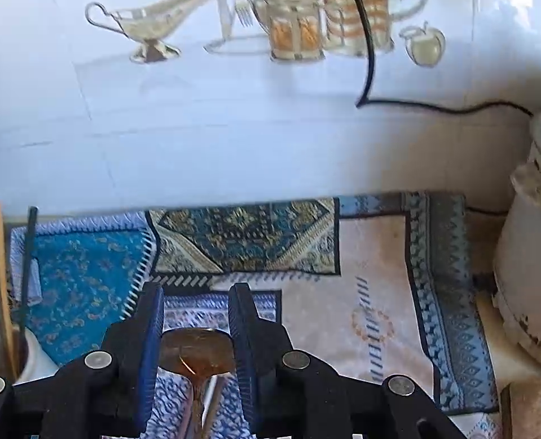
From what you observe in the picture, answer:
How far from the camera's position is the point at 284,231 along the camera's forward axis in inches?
17.50

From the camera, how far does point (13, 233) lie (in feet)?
1.371

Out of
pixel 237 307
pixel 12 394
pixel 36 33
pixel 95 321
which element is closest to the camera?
pixel 12 394

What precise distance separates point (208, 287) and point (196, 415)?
0.543ft

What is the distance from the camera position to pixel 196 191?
0.428 m

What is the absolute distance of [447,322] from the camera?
0.361m

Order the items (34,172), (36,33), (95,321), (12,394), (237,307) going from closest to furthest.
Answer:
(12,394), (237,307), (36,33), (95,321), (34,172)

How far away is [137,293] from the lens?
0.404 m

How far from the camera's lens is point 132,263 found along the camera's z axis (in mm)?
445

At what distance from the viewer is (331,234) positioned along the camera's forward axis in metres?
0.444

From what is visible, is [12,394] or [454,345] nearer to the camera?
[12,394]

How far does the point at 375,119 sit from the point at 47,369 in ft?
1.377

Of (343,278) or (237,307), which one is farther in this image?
(343,278)

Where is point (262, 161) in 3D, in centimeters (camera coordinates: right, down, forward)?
(-0.9, -6.7, 39.9)

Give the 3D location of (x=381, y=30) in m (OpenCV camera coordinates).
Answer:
(0.119, -0.182, 0.297)

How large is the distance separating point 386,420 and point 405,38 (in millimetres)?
343

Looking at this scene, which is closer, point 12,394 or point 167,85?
point 12,394

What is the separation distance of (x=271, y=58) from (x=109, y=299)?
341 mm

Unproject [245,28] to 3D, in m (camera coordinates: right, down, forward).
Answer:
(-0.017, -0.183, 0.300)

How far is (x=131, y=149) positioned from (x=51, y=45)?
0.528 ft

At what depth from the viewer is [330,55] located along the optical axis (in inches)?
12.50

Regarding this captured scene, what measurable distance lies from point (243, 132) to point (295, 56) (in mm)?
104

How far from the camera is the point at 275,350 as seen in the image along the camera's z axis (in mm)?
88
